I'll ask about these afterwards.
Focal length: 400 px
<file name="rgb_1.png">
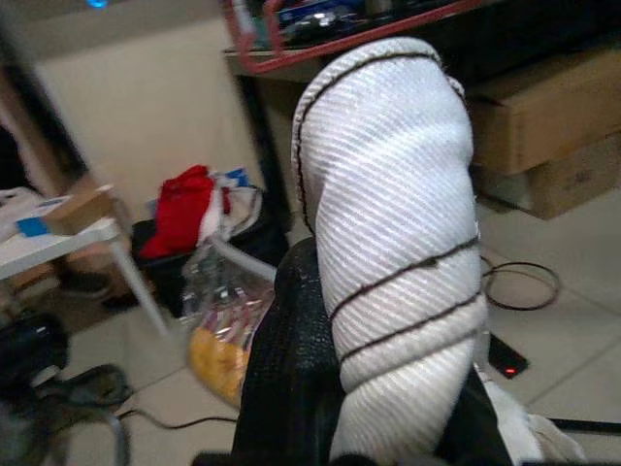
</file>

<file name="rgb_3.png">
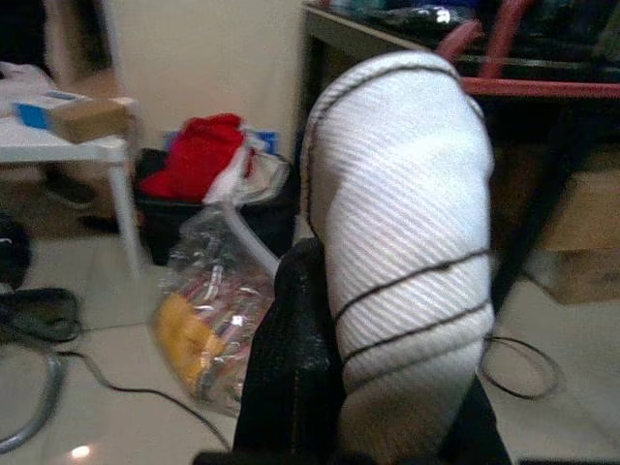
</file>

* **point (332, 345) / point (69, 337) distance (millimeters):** 1072
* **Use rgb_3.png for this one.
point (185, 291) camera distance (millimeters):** 908
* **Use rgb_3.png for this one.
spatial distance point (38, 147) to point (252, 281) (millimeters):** 559
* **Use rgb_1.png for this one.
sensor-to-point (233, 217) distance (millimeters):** 1272
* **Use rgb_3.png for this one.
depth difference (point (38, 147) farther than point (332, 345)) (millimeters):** 805
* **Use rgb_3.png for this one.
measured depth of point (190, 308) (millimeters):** 880
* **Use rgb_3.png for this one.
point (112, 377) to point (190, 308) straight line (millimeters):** 235
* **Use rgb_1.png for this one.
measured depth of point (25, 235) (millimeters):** 1061
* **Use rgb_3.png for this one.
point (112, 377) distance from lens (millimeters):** 883
